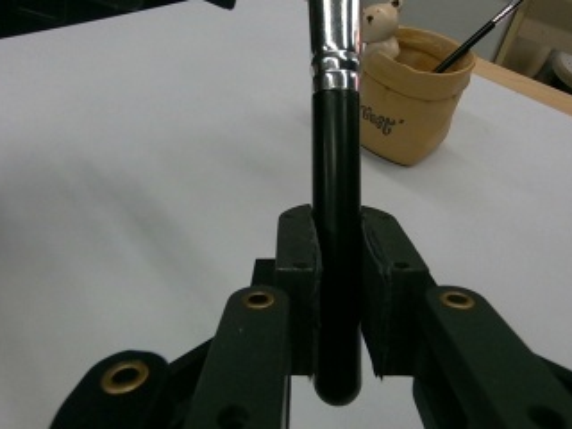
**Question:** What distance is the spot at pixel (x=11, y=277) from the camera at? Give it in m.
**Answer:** 0.217m or so.

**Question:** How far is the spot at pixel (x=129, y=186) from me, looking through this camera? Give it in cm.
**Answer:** It's 27.0cm away.

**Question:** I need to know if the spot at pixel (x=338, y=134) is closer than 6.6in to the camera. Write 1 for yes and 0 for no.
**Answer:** 1

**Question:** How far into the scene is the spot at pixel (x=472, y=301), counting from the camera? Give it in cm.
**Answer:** About 6.3cm from the camera.

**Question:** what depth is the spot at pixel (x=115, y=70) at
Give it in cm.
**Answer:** Somewhere near 38.3cm.

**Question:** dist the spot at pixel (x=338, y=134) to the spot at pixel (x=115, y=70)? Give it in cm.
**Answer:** Around 37.3cm.

